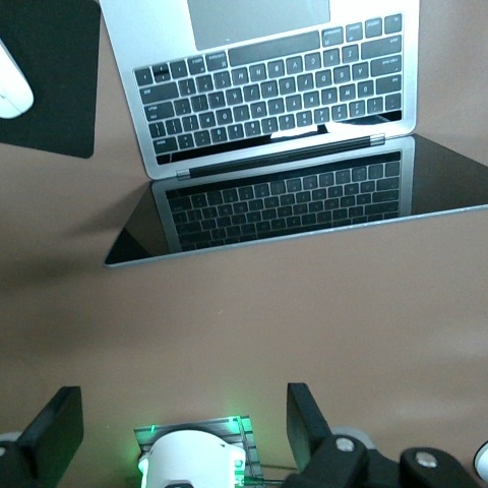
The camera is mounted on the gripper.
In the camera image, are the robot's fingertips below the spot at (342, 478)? no
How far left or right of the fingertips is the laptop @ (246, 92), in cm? right 4.8
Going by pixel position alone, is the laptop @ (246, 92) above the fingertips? yes
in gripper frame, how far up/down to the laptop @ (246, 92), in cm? up 20.5
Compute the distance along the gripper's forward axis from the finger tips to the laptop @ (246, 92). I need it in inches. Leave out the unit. 10.7
